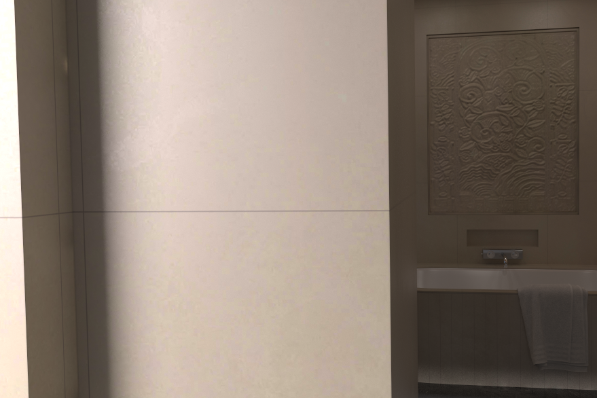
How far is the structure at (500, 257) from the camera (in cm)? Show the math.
Edges: (482, 256), (522, 257)
Real span: about 28.8 cm
Span in the image = sqrt((522 - 482)^2 + (257 - 256)^2) = 40 px
Focal length: about 600 px
Depth = focal length * real span / span in the image = 600 * 28.8 / 40 = 432.0 cm
